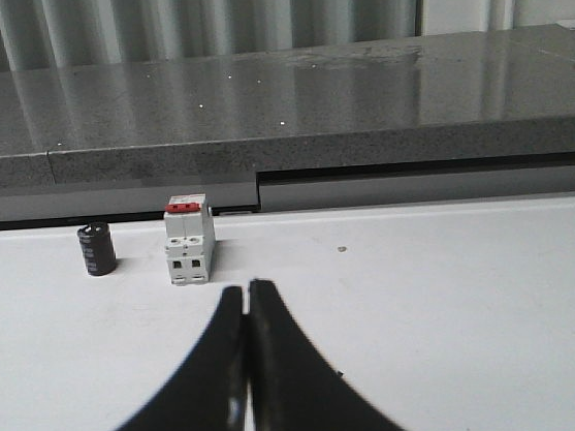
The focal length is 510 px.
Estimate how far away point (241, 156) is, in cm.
55.1
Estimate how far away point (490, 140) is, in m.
0.527
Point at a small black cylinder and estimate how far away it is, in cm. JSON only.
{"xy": [93, 236], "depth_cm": 49.0}
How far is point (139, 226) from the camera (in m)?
0.599
